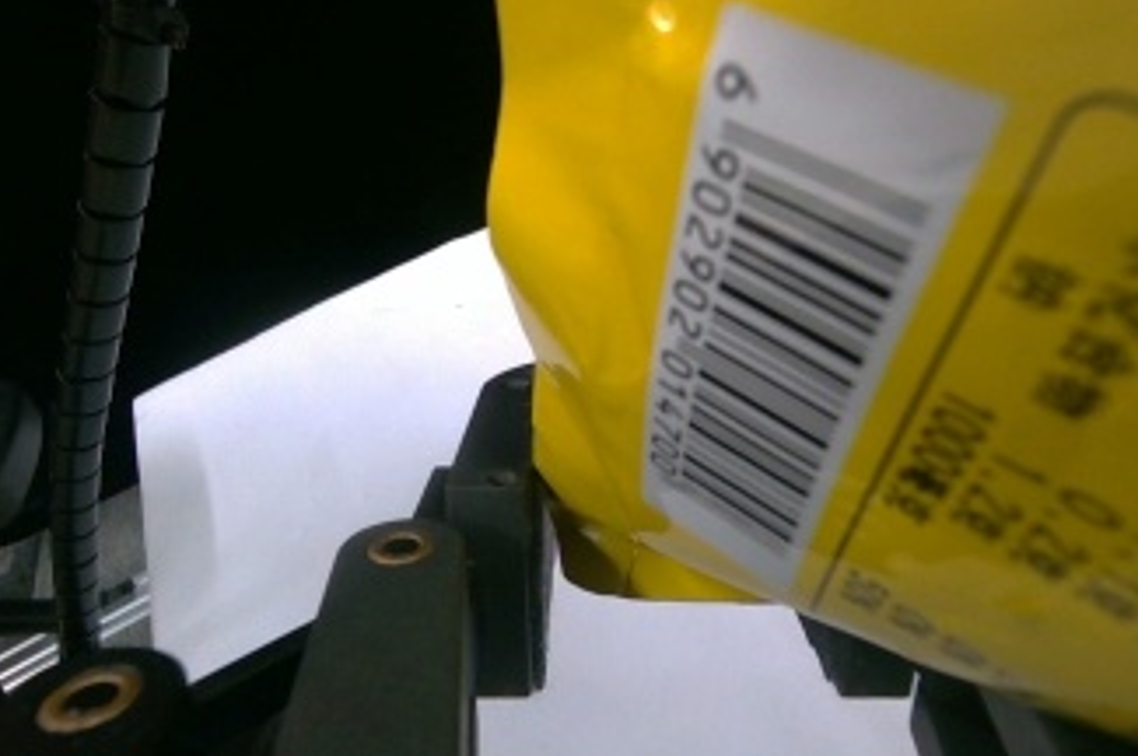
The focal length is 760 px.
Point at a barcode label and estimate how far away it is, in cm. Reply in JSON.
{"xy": [842, 141], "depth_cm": 4.5}
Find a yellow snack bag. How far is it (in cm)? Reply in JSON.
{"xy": [919, 211], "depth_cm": 4.4}
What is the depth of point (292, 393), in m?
0.349
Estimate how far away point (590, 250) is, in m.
0.062
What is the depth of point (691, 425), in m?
0.063
